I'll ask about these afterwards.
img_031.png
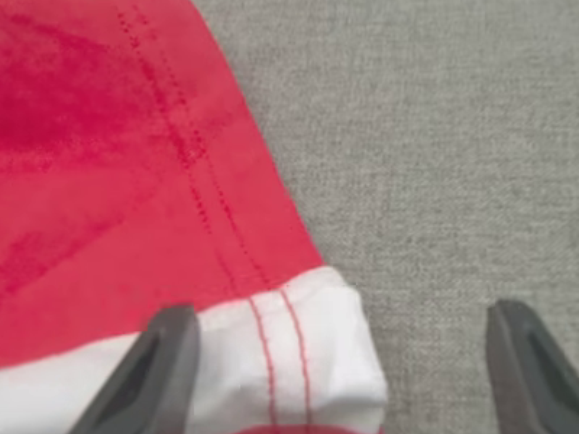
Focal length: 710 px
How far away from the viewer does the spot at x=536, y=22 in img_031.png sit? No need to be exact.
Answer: 169 millimetres
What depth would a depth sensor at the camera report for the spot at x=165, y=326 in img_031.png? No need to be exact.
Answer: 100 millimetres
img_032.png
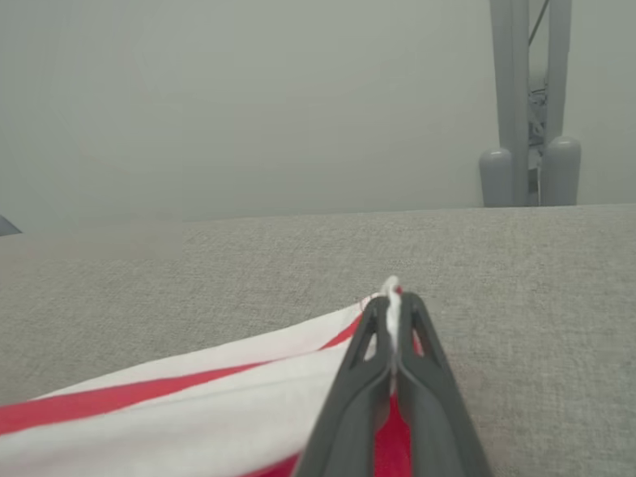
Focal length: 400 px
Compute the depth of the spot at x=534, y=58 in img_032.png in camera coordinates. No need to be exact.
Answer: 390 millimetres
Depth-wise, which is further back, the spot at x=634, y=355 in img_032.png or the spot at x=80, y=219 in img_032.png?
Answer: the spot at x=80, y=219 in img_032.png
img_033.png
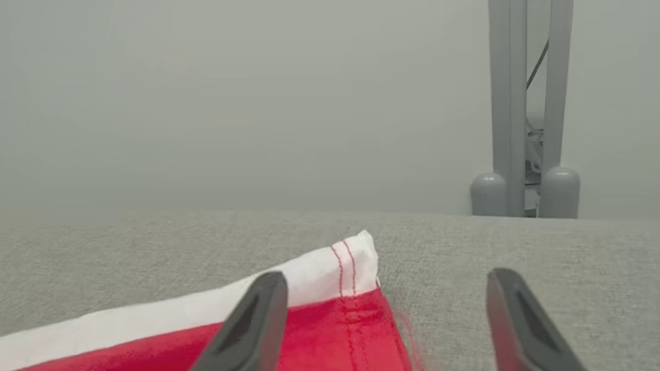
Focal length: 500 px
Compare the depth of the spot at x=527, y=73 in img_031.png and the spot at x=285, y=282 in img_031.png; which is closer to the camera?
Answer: the spot at x=285, y=282 in img_031.png
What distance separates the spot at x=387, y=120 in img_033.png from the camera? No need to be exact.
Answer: 544 millimetres
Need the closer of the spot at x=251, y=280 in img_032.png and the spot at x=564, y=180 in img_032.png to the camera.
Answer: the spot at x=251, y=280 in img_032.png
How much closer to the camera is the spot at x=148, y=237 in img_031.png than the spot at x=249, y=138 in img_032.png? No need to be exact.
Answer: 418 millimetres
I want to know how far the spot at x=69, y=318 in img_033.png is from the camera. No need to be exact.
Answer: 244 millimetres
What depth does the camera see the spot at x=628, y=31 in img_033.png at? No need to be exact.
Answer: 434 millimetres
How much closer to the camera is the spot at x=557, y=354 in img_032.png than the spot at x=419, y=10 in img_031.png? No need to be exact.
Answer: 45 millimetres
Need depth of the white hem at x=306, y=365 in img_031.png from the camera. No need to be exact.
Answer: 110 millimetres
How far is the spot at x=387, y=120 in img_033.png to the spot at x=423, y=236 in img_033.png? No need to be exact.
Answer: 296 millimetres
